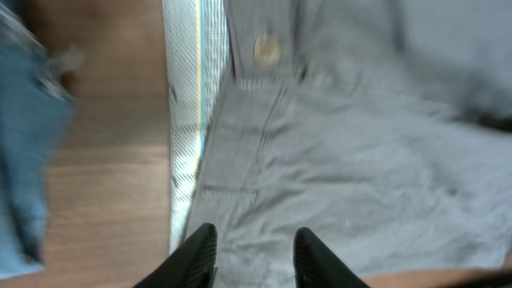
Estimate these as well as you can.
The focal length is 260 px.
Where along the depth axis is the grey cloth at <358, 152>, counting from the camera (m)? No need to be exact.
0.24 metres
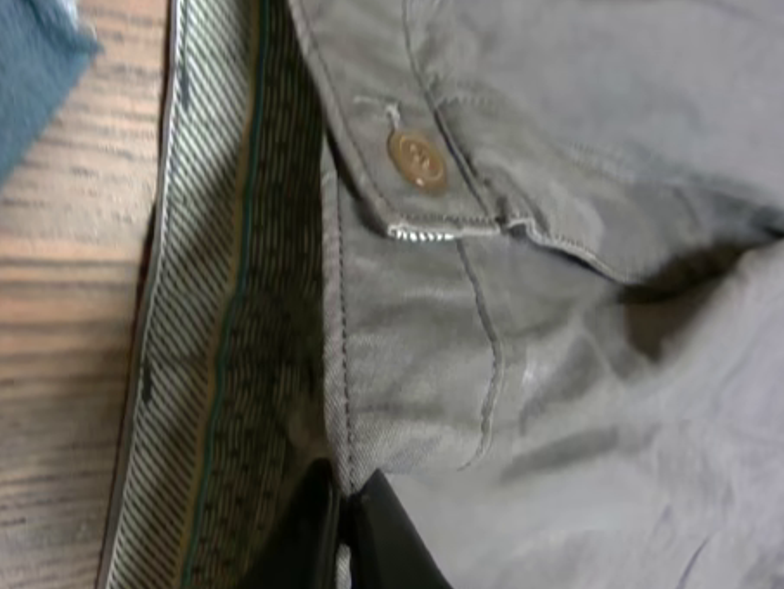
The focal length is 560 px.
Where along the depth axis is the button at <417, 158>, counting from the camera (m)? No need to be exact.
0.16 metres
